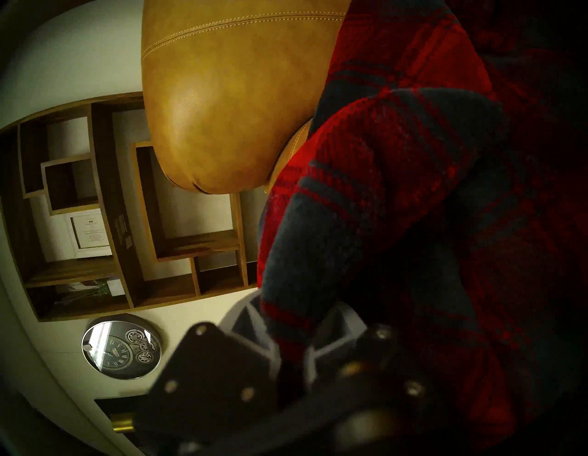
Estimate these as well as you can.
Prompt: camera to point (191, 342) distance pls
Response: 7.0 cm.

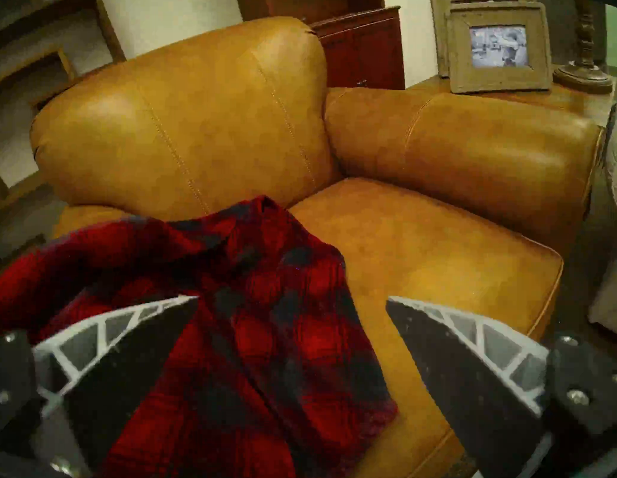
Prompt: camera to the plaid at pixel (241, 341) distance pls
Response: 38.8 cm.

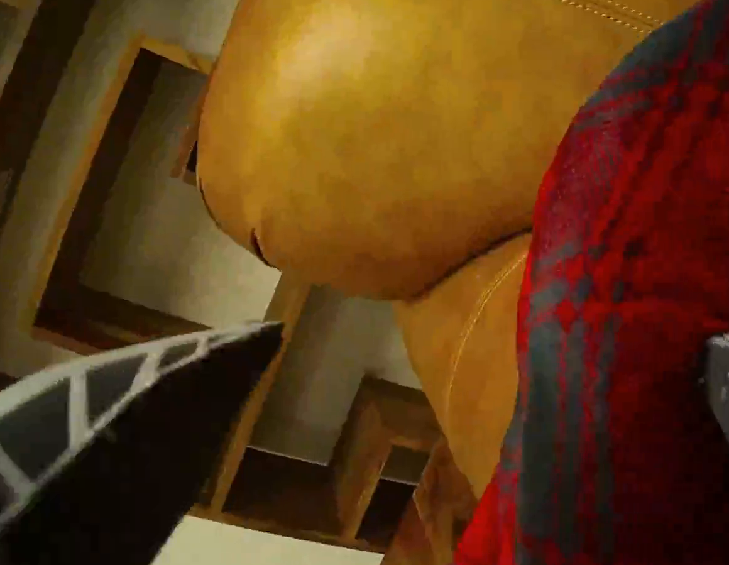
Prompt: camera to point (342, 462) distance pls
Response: 162.0 cm.

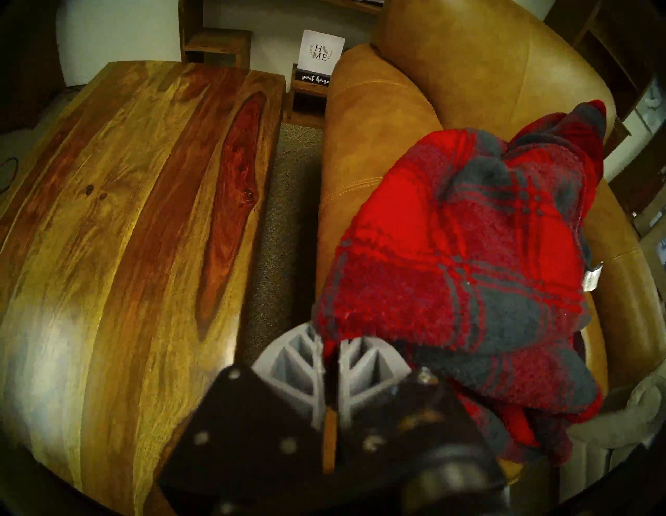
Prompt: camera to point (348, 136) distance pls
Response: 40.3 cm.

